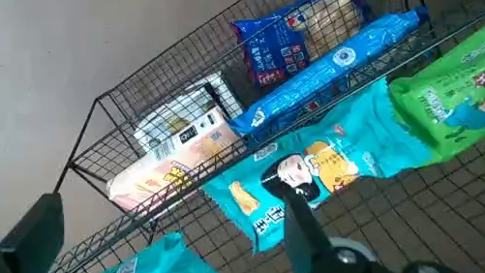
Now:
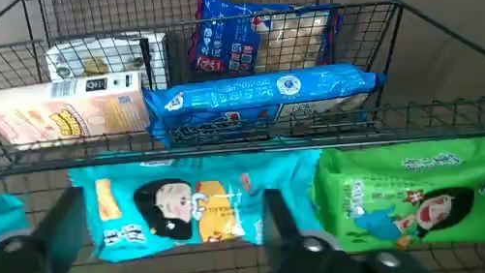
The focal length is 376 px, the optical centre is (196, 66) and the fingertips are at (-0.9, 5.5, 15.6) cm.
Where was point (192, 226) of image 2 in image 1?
[316, 183]
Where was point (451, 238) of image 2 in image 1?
out of view
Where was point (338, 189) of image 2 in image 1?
[416, 103]
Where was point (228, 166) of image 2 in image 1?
[320, 127]
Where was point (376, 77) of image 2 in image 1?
[416, 12]
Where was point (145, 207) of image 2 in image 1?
[274, 186]
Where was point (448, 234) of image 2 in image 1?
out of view
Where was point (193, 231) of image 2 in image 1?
[319, 187]
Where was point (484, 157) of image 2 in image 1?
out of view
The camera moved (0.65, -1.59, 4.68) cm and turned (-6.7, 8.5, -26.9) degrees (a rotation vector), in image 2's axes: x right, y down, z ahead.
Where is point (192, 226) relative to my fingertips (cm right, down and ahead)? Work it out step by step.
In image 1: (316, 183)
Lens distortion: small
Without the rotation = (316, 183) rotated by (6.7, -8.5, 26.9) degrees = (204, 162)
Parallax in y = 162 − 226 = -64 px
Pixels from centre = 162 − 66 = 96 px
Depth = (focal length × move down − pixels from centre × move ahead) / parallax = (376 × (-1.59) − 96 × 4.68) / (-64) = (-597.84 − 449.28) / (-64) = -1047.12 / (-64) = 16.4 cm
Right of the camera = (x − centre x) × depth / focal length = (192 − 196) × 16.4 / 376 = -0.2 cm
Down from the camera = (y − centre y) × depth / focal length = (226 − 66) × 16.4 / 376 = 7.0 cm
Offset = (right, down, depth) − fingertips = (-0.2, 7.0, 16.4) − (-0.9, 5.5, 15.6) = (0.7, 1.5, 0.8) cm
Between the fingers? maybe
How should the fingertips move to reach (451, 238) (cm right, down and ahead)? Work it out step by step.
In image 1: out of view, so can't triangulate
Estimated depth ≈ 17.6 cm
Right of the camera ≈ 12.1 cm
Down from the camera ≈ 8.2 cm
Offset = (right, down, depth) − fingertips = (12.1, 8.2, 17.6) − (-0.9, 5.5, 15.6) = (13.0, 2.7, 2.0) cm
Between the fingers? no
